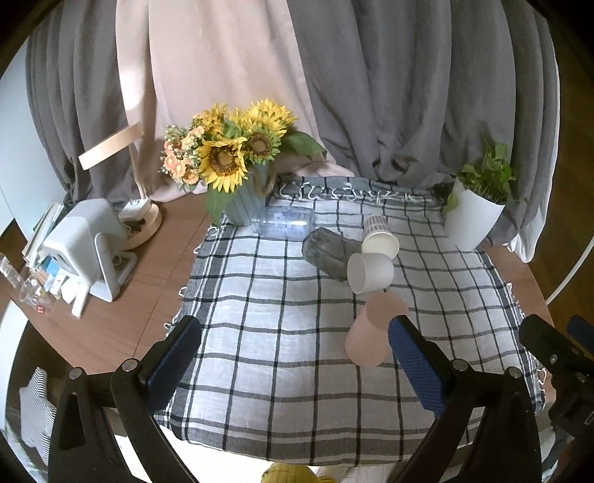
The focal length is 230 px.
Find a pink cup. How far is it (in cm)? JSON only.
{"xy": [366, 343], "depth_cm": 25.8}
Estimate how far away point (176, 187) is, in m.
0.648
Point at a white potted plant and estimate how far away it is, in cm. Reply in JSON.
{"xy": [479, 195], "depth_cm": 38.1}
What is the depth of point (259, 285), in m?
0.405
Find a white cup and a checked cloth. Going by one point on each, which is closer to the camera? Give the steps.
White cup: at (370, 272), depth ≈ 34.5 cm
Checked cloth: at (271, 386), depth ≈ 28.2 cm
Compare the depths: 28.2 < 34.5
Closer: checked cloth
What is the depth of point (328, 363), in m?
0.305
